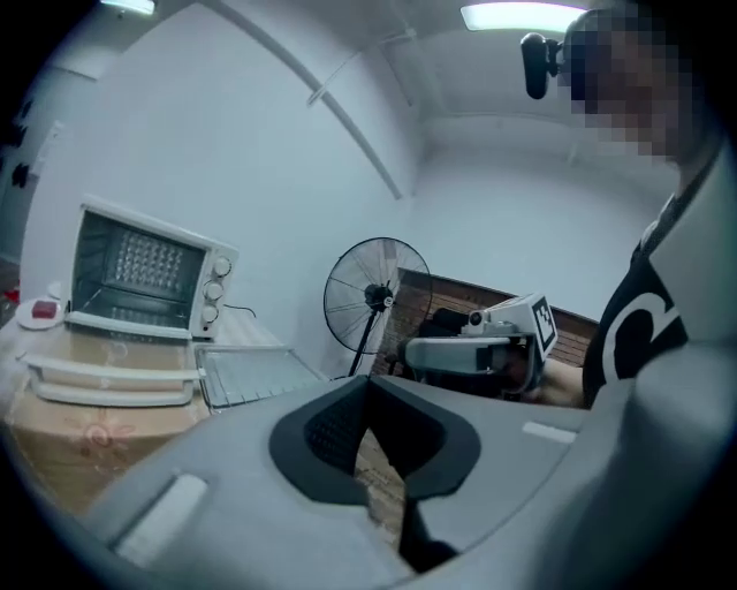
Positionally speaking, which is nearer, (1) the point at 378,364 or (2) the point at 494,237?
(2) the point at 494,237

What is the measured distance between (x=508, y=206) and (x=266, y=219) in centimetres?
209.2

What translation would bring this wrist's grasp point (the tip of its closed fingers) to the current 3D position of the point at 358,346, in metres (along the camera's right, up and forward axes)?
(-0.069, -0.347, 1.173)

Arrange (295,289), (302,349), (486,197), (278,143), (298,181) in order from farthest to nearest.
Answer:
(486,197) > (302,349) > (295,289) > (298,181) > (278,143)

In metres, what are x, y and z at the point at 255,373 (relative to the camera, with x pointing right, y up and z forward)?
(-0.280, -0.202, 0.370)

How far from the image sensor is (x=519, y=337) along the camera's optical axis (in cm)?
13.5

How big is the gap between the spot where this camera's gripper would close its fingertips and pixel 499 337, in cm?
13.1

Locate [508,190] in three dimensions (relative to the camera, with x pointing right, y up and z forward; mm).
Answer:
(1483, 1079, 1364)

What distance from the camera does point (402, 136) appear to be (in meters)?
1.444

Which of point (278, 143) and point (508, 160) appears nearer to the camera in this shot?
point (278, 143)

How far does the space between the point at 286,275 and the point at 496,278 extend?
5.612 ft

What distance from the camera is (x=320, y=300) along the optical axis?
51.88 inches

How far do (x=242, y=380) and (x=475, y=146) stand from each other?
9.682ft

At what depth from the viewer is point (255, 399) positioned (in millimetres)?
291

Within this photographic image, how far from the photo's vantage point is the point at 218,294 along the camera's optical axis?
36.7cm

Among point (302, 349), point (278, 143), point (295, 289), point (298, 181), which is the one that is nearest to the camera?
point (278, 143)

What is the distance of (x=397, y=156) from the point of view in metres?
1.490

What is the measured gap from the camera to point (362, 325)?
129.6 centimetres

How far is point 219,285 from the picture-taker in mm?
366

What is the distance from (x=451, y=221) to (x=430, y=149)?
1296 mm

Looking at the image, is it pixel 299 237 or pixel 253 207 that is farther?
pixel 299 237

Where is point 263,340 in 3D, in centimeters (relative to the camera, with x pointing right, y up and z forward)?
(-37.4, -17.0, 56.3)

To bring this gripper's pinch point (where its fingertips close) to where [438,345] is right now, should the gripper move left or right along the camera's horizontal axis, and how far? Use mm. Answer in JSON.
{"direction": "right", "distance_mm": 53}

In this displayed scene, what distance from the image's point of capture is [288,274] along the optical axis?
1.045 meters

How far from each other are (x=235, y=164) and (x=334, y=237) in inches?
31.21

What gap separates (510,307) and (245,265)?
41.44 inches

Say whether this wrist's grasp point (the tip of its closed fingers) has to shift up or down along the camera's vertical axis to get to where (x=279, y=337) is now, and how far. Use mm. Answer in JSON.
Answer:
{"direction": "down", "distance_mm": 245}
